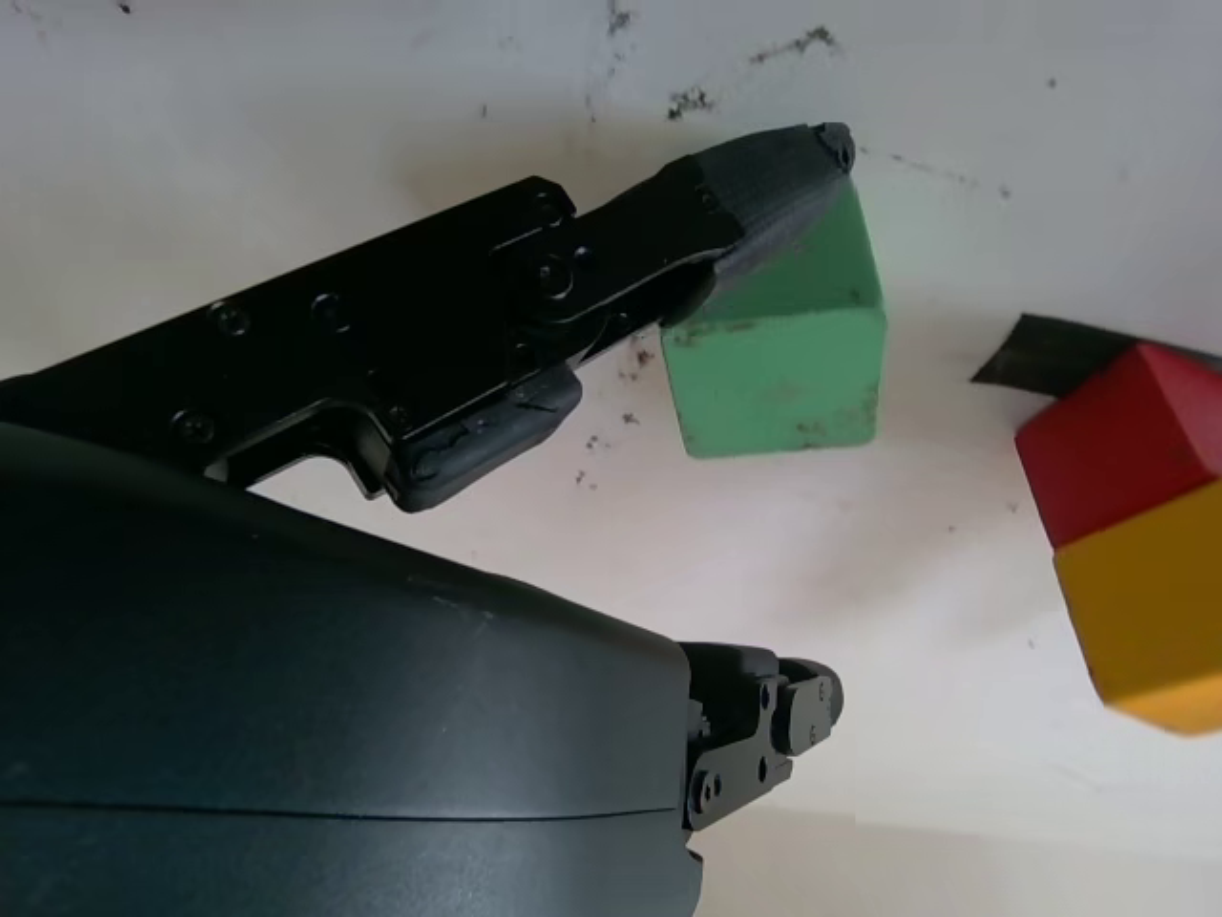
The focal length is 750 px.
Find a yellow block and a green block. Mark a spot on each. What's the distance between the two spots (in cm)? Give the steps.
Yellow block: at (1138, 581), depth ≈ 19.3 cm
Green block: at (774, 367), depth ≈ 16.3 cm
Difference across the image ≈ 11.4 cm
Depth difference = 19.3 − 16.3 = 3.0 cm
Total distance = √(difference across the image² + depth difference²) = √(11.4² + 3.0²) = 11.8 cm
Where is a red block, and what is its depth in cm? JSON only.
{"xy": [1121, 447], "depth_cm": 20.8}
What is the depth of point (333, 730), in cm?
5.8
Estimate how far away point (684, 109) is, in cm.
16.6
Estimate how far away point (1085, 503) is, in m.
0.21
